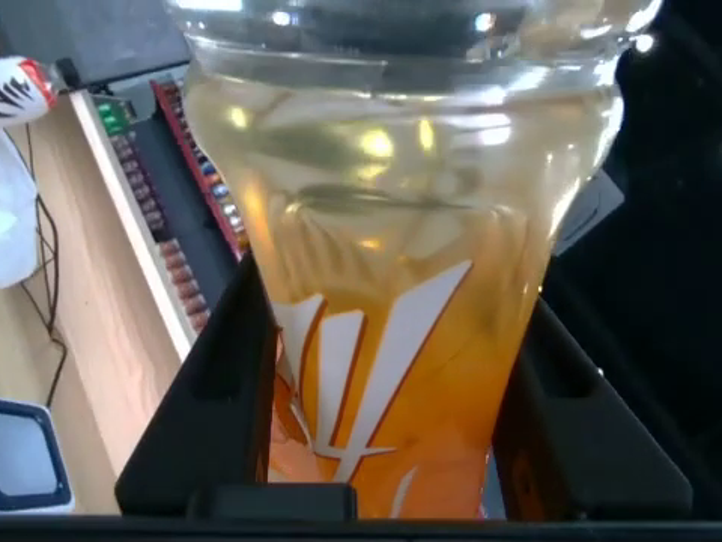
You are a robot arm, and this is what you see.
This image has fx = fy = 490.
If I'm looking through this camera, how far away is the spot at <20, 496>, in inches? Around 12.9 in.
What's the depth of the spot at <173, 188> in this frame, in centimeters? Around 233.0 cm.
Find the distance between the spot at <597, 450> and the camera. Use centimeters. Around 7.1 cm.
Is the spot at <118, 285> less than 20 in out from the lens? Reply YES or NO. NO.
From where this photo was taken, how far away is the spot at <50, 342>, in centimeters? Around 66.1 cm.
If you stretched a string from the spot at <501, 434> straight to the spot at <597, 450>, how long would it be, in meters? Around 0.022 m.
